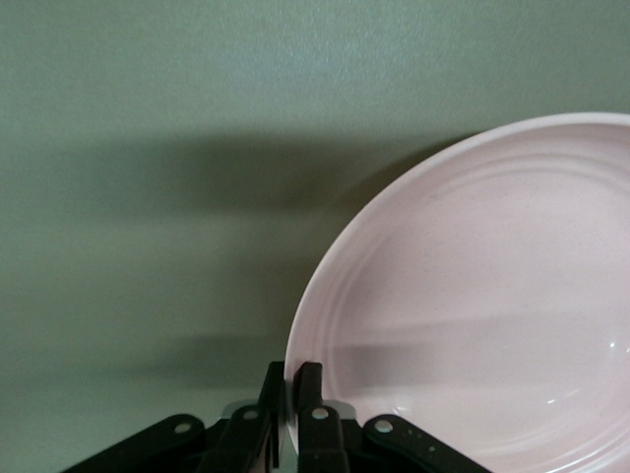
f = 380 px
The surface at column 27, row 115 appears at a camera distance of 5.3 in.
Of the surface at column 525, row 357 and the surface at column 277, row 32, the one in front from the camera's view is the surface at column 277, row 32.
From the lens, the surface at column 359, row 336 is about 6.2 in away.
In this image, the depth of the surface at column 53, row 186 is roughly 5.6 in.
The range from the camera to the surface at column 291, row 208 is 5.8 in.
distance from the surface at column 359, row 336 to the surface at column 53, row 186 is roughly 5.2 in
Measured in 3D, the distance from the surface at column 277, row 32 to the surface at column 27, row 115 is 3.7 in.
